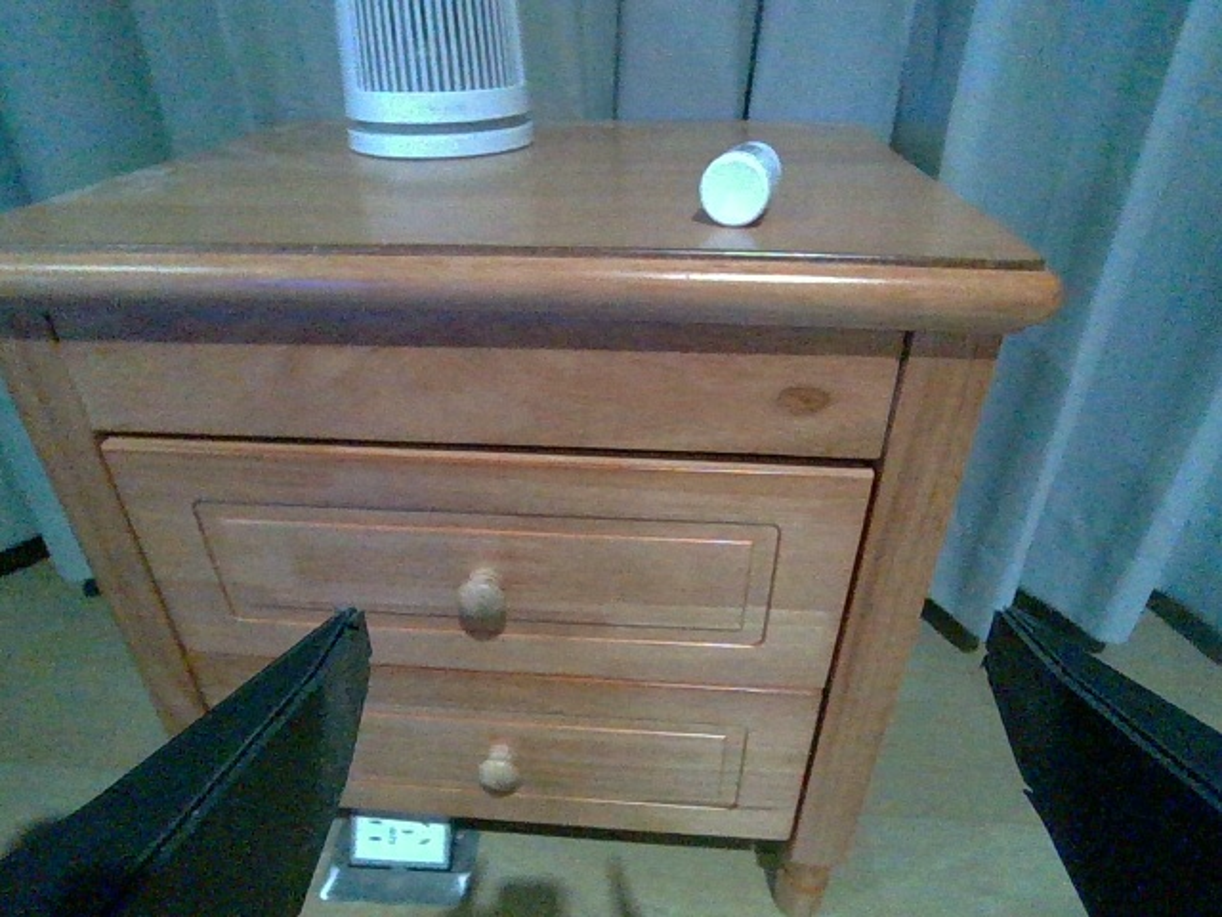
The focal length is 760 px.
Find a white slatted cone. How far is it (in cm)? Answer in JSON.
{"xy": [430, 75], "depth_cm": 47.6}
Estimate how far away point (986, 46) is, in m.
0.542
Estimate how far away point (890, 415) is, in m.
0.342
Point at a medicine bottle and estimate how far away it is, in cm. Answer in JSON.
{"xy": [737, 184], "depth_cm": 32.5}
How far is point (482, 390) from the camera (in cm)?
34.3
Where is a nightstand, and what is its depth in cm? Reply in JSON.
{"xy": [571, 289], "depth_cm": 30.2}
